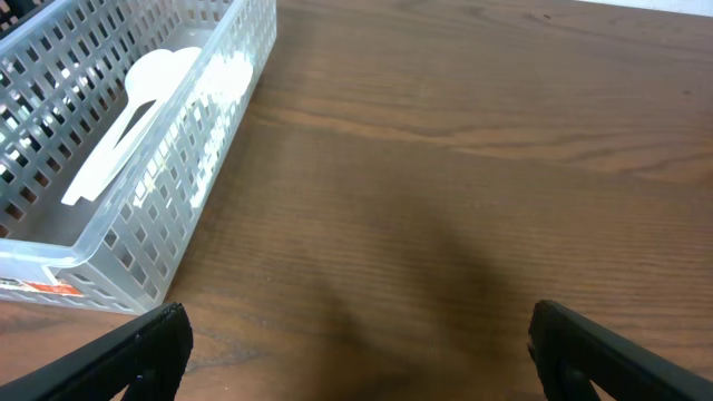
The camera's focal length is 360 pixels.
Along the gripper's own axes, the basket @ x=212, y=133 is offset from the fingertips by 93 millimetres to the left, 13 millimetres up and 159 millimetres forward.
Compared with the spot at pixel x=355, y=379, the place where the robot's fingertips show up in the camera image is higher.
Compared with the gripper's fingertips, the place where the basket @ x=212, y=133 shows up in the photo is higher.
